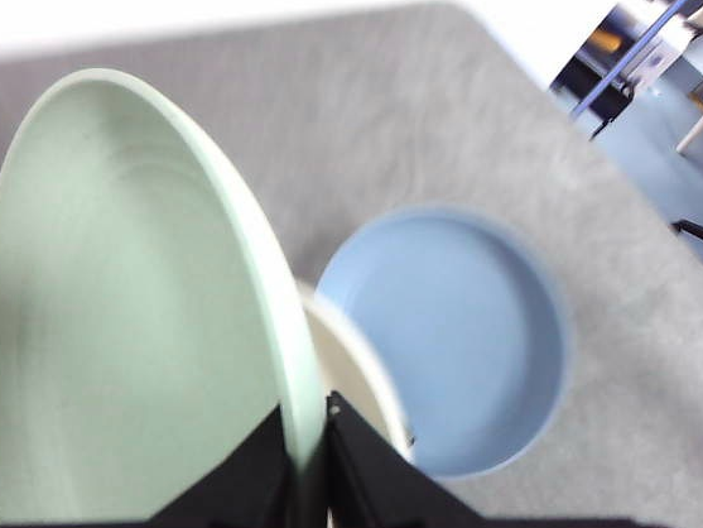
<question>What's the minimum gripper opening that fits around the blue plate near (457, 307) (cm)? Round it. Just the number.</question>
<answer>14</answer>
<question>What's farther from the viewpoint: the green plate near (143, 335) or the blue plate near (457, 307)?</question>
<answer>blue plate</answer>
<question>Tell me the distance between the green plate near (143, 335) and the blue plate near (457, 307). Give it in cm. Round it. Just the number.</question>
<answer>29</answer>
